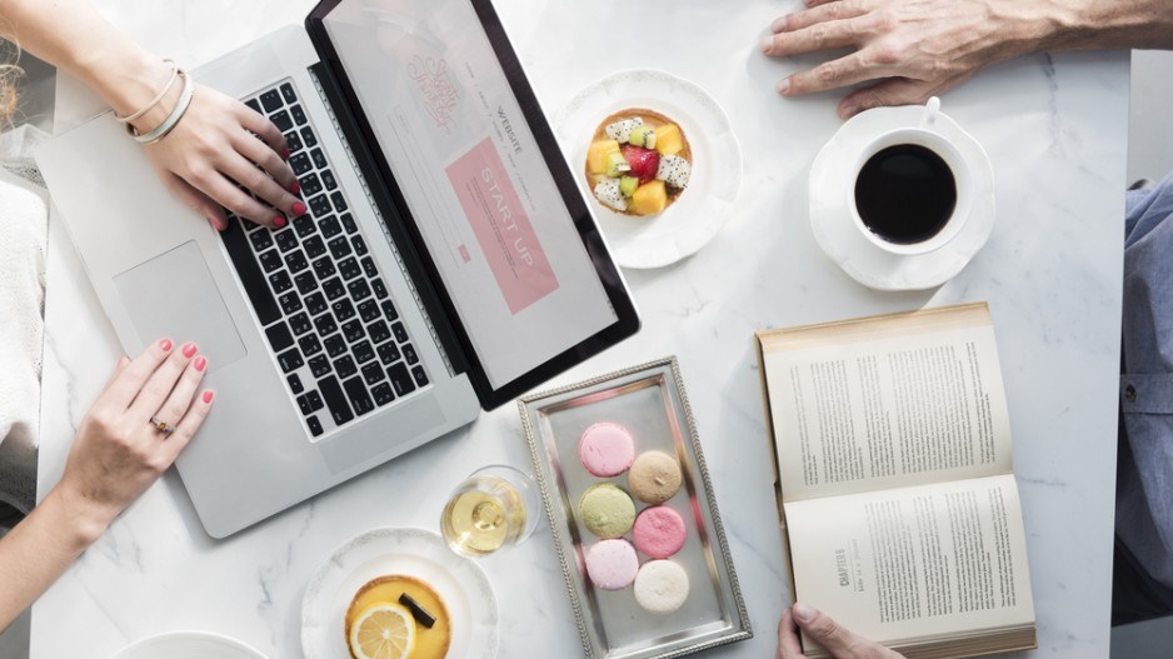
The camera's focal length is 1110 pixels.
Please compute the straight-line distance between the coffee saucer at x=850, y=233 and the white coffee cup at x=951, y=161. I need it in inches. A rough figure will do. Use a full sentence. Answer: The estimated distance from the white coffee cup at x=951, y=161 to the coffee saucer at x=850, y=233 is 4 inches.
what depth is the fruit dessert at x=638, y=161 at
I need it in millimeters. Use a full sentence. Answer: The fruit dessert at x=638, y=161 appears at a camera distance of 900 millimeters.
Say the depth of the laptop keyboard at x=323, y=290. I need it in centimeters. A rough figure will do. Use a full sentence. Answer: The camera sees the laptop keyboard at x=323, y=290 at a depth of 89 centimeters.
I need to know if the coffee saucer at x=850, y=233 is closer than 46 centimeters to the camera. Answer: no
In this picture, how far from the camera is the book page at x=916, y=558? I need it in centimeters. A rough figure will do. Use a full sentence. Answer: Along the camera's viewing axis, the book page at x=916, y=558 is 90 centimeters out.
